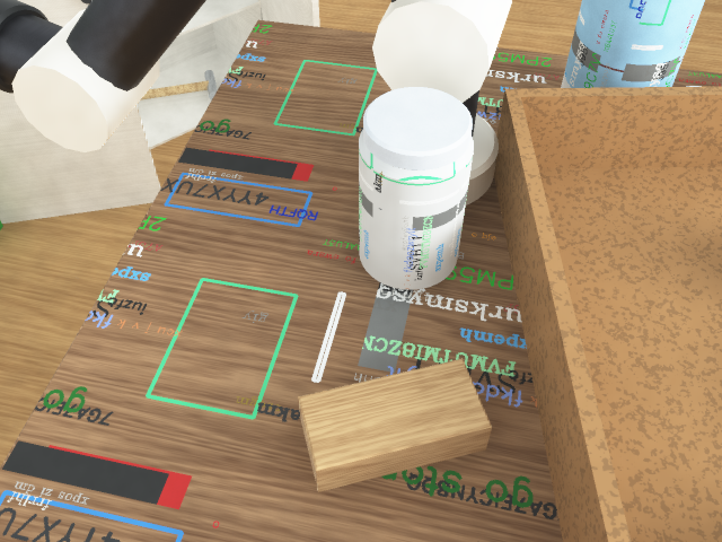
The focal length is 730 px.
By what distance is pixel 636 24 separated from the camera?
21.44 inches

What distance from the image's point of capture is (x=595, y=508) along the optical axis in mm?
356

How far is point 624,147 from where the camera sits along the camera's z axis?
0.59 meters

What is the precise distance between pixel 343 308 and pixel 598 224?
21.1 centimetres

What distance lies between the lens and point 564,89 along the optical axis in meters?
0.56

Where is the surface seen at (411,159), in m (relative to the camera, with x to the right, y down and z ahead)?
(0.030, -0.066, 0.434)

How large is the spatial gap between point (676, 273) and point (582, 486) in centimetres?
22.5

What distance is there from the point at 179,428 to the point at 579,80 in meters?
0.42

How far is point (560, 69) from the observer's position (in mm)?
706

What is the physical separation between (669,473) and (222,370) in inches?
11.18

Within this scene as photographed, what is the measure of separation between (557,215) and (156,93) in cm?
172.2

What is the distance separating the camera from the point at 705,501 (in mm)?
424

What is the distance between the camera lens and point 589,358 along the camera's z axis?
1.601 ft

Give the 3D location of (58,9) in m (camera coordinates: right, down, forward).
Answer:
(-0.582, -0.502, 1.401)

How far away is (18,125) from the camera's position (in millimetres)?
1573

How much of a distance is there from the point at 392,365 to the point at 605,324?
15.1cm

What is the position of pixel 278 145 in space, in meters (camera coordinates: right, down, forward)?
(-0.072, -0.109, 0.635)

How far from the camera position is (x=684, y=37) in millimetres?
561
